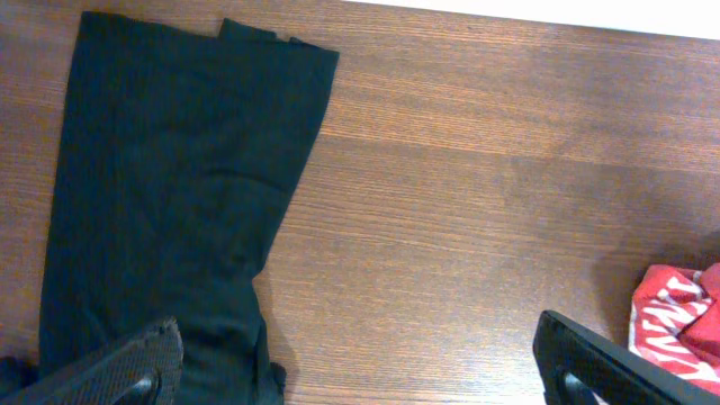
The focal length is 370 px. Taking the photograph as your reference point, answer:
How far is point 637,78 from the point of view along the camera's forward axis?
1.276ft

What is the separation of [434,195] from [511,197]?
7.9 centimetres

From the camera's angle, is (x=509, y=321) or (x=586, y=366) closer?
(x=586, y=366)

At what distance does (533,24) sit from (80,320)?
546 millimetres

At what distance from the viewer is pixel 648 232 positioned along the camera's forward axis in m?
0.38

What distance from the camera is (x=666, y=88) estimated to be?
38.9 centimetres

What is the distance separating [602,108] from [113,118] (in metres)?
0.51

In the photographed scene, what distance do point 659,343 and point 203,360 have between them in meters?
0.43

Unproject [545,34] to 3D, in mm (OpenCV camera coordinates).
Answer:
(198, -182, 390)

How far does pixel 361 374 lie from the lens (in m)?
0.35

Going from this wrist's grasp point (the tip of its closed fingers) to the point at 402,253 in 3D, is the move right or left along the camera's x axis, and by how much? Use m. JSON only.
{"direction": "right", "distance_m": 0.042}

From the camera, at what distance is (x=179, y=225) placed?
0.36 metres

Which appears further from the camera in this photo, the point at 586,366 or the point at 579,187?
the point at 579,187

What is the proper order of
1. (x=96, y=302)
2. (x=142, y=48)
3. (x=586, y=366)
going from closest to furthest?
(x=586, y=366), (x=96, y=302), (x=142, y=48)

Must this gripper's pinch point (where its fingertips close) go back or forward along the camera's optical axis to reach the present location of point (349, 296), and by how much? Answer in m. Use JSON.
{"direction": "forward", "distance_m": 0.265}

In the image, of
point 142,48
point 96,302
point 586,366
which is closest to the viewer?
point 586,366

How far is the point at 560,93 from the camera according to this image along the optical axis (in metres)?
0.39

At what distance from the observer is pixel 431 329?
0.36m

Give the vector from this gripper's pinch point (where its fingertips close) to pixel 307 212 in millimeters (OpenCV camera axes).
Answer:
(-52, -24, 272)

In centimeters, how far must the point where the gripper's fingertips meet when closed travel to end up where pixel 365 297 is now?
27.2

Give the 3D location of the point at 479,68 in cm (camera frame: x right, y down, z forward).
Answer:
(12.6, -14.3, 38.6)

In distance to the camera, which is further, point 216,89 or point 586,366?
point 216,89

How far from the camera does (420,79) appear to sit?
0.38m

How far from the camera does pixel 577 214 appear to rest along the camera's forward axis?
375 mm

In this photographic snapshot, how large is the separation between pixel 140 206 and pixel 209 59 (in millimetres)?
164

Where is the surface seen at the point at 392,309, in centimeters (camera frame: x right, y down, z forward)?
(3.1, 10.6, 36.0)

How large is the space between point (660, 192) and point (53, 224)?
61.7 centimetres
